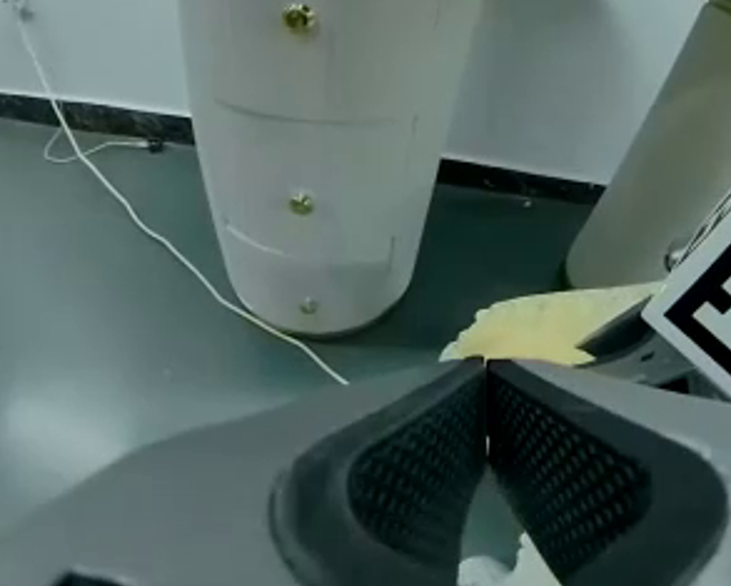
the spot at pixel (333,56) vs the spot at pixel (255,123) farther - the spot at pixel (255,123)
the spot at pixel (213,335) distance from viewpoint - 76.2 centimeters
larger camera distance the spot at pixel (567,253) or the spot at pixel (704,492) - the spot at pixel (567,253)
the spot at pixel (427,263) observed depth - 88.9 centimeters
